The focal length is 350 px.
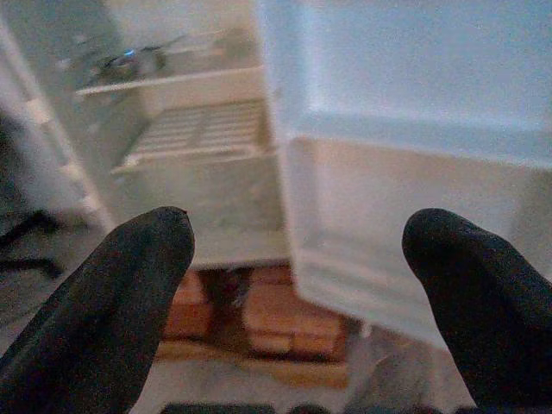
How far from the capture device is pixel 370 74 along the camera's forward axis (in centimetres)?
41.5

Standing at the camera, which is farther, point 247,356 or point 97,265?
point 247,356

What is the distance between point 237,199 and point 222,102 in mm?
263

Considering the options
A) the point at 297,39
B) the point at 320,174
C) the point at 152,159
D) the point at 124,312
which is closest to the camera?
the point at 124,312

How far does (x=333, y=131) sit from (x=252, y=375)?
25.57 inches

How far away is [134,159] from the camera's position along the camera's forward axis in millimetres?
727

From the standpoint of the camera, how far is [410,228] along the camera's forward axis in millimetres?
103

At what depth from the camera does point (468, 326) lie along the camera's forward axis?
78 millimetres

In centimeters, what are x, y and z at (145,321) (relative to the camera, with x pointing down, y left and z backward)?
(2.4, 2.8, -7.5)

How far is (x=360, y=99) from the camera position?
439 mm

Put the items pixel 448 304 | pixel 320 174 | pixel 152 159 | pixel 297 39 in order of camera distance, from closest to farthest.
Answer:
pixel 448 304, pixel 297 39, pixel 320 174, pixel 152 159

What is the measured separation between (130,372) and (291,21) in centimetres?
40.6

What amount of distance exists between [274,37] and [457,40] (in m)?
0.19

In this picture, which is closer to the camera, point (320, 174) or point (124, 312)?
point (124, 312)

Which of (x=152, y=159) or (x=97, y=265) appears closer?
(x=97, y=265)

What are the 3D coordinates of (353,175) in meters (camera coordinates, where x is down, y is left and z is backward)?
(-0.046, -0.109, -0.511)

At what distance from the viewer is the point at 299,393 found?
792mm

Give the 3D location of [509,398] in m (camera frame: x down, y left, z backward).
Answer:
(0.036, -0.044, -0.066)

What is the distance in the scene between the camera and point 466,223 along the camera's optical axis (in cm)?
8.9

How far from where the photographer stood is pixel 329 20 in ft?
1.30

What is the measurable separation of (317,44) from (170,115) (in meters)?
0.56

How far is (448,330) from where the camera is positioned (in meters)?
0.09
